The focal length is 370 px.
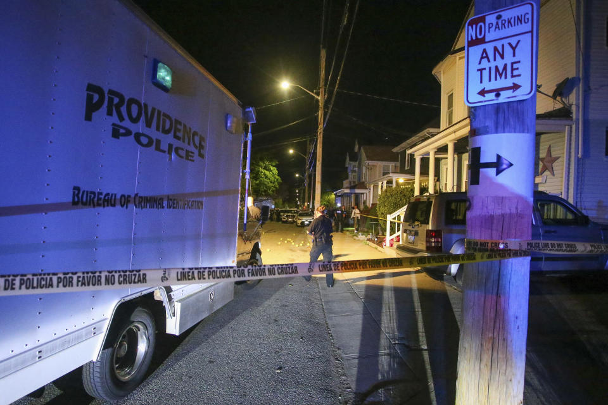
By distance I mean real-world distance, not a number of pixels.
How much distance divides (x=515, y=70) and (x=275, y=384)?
3.39m

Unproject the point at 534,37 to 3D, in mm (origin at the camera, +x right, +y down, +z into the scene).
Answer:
(1298, -931, 2082)

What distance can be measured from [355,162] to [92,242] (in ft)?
154

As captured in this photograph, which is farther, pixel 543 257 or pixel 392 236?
pixel 392 236

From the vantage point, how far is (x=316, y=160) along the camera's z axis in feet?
60.6

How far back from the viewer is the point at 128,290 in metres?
3.18

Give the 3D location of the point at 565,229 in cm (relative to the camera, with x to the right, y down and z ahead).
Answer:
(512, 53, 726)

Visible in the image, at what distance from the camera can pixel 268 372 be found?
3984 mm

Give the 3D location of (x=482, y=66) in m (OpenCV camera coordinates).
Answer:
(1.08, -0.82, 2.24)

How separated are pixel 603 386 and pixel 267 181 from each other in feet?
98.8

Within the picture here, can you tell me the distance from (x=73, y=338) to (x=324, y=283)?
21.0 ft

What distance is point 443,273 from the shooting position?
7.64 metres

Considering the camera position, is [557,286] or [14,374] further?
[557,286]

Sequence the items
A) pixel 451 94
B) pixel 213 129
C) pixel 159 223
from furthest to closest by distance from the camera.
pixel 451 94, pixel 213 129, pixel 159 223

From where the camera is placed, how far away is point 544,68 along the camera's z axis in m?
12.0

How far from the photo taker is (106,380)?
3.09m

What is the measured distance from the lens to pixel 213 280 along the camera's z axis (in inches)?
99.0

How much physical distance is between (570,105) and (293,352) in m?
10.9

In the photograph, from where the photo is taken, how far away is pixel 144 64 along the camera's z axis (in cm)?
332

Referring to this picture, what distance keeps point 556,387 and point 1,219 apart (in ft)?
15.5

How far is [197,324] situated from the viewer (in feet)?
18.3

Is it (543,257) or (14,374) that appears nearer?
(14,374)

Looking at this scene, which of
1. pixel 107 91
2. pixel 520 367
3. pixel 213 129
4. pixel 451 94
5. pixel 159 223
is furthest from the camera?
pixel 451 94
